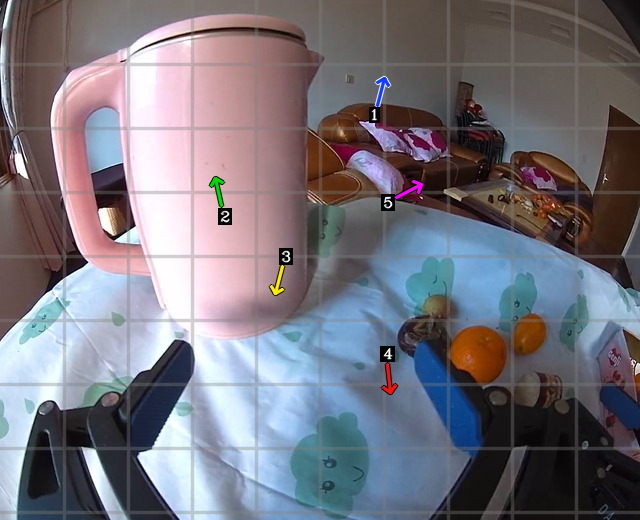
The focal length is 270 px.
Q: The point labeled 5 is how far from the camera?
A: 2.05 meters
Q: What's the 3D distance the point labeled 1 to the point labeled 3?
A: 3.17 meters
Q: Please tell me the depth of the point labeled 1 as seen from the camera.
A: 2.45 meters
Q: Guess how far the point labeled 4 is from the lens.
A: 0.16 meters
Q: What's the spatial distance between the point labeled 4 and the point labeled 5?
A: 2.17 meters
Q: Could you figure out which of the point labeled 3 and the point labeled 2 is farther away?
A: The point labeled 3
